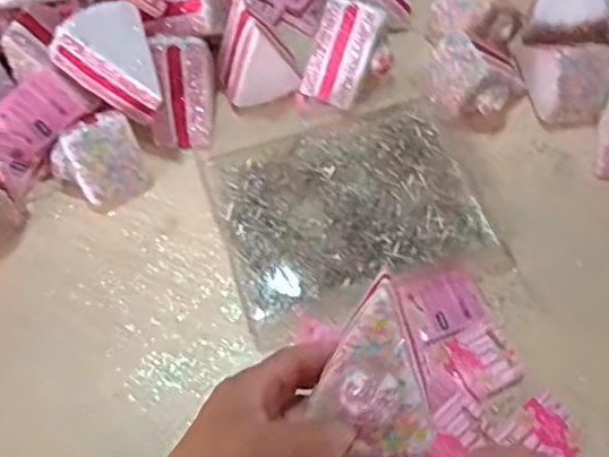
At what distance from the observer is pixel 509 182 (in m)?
0.550

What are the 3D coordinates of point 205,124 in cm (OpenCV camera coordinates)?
(-8.6, -9.0, 57.2)

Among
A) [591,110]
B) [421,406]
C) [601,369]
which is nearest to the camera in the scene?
[421,406]

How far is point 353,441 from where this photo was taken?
13.27 inches

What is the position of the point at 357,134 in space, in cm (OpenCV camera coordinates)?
(4.7, -8.4, 57.7)

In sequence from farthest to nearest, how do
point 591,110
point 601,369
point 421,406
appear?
1. point 591,110
2. point 601,369
3. point 421,406

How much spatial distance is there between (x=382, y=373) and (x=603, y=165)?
331 millimetres

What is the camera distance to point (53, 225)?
0.541 m

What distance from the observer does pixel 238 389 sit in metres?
0.345

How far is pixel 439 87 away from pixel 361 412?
1.097 ft

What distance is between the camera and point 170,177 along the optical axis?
1.845ft

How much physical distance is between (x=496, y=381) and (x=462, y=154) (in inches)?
7.86

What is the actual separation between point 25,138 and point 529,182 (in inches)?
16.58

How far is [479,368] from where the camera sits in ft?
1.540

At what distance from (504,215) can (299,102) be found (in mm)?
207

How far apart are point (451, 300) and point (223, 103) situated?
26.3 cm

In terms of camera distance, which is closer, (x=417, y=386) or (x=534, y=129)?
(x=417, y=386)

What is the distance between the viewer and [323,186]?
549 millimetres

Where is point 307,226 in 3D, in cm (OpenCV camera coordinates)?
(0.2, -0.1, 53.1)

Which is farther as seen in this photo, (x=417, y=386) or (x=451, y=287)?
(x=451, y=287)

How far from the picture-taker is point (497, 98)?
21.59 inches

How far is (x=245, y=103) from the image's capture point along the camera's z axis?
584 millimetres
